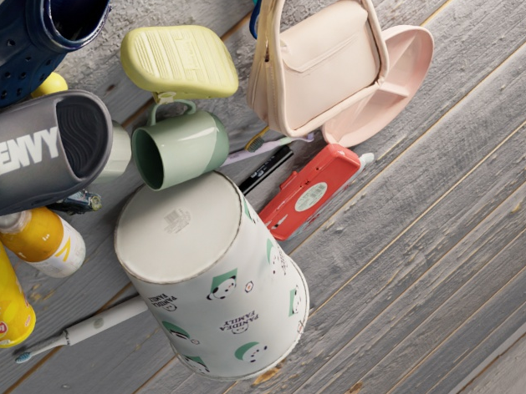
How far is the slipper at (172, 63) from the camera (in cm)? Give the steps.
Edges: (122, 67), (232, 60)
True span across the line of sight ≈ 13.1 cm
Apparent span = √((232 − 122)² + (67 − 60)²) = 110 px
Focal length ≈ 770 px
Depth = focal length × true span ÷ apparent span = 770 × 13.1 ÷ 110 = 91.7 cm
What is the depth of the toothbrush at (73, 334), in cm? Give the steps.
Edges: (14, 361), (144, 302)
True span across the line of sight ≈ 21.6 cm
Apparent span = √((144 − 14)² + (361 − 302)²) = 143 px
Depth = focal length × true span ÷ apparent span = 770 × 21.6 ÷ 143 = 116.3 cm
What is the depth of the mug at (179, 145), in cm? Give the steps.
Edges: (131, 144), (229, 144)
True span across the line of sight ≈ 12.6 cm
Apparent span = 229 − 131 = 98 px
Depth = focal length × true span ÷ apparent span = 770 × 12.6 ÷ 98 = 99.0 cm
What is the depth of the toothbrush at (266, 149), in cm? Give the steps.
Edges: (225, 159), (314, 134)
True span across the line of sight ≈ 13.8 cm
Apparent span = √((314 − 225)² + (159 − 134)²) = 92 px
Depth = focal length × true span ÷ apparent span = 770 × 13.8 ÷ 92 = 115.5 cm
